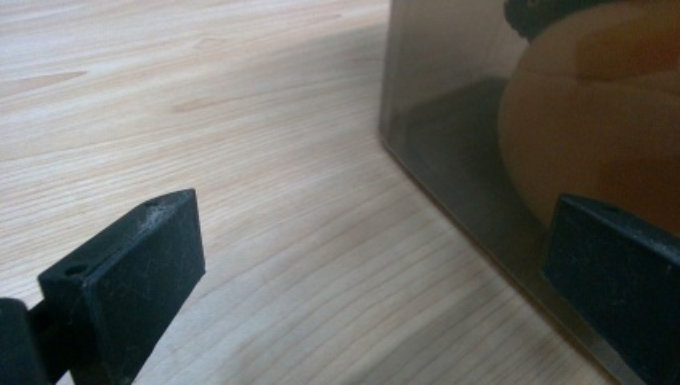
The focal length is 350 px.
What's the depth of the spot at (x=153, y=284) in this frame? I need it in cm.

About 7.0 centimeters

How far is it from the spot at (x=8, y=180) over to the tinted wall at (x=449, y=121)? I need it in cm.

About 19.1 centimeters

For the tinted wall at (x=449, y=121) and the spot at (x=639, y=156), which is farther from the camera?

The tinted wall at (x=449, y=121)

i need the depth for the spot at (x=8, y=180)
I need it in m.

About 0.152 meters

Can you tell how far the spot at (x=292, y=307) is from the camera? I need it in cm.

About 12.9 centimeters

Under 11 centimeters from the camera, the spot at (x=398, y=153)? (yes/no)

No

